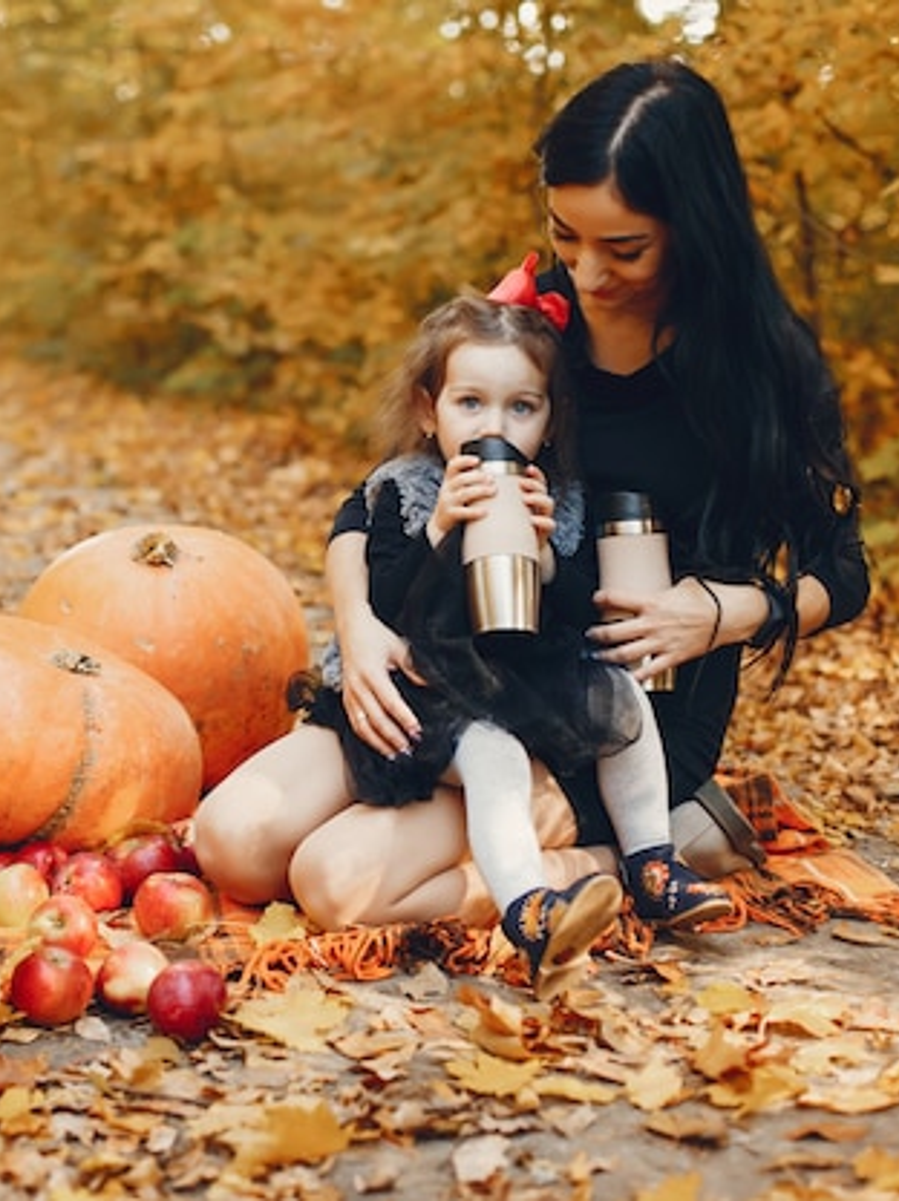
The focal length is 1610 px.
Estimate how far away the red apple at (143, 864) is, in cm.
344.9
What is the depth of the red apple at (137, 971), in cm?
280.7
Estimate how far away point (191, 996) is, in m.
2.686
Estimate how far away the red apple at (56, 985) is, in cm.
272.9
